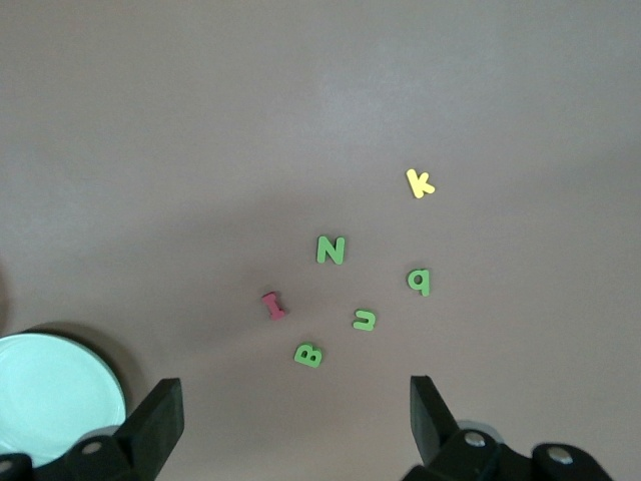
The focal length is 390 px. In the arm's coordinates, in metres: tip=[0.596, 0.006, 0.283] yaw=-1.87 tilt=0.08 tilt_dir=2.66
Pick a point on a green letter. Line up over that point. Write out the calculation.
Green letter: pixel (337, 251)
Where the gripper would land: (314, 244)
Error right in the picture ≈ 0.026 m
Error up in the picture ≈ -0.007 m
Picture right, in the arm's axes = (cos(yaw), sin(yaw)) = (cos(-1.87), sin(-1.87)) = (-0.295, -0.956)
Picture up, in the arm's axes = (-sin(yaw), cos(yaw)) = (0.956, -0.295)
Move = error right * picture right + error up * picture up = 0.026 * (-0.295, -0.956) + (-0.007) * (0.956, -0.295) = (-0.014, -0.023) m
Target = tip + move = (0.596, 0.006) + (-0.014, -0.023) = (0.582, -0.017) m
Distance to move = sqrt((-0.014)^2 + (-0.023)^2) = 0.027 m
Already lined up (within 0.02 m)? 0.027 >= 0.02, so no
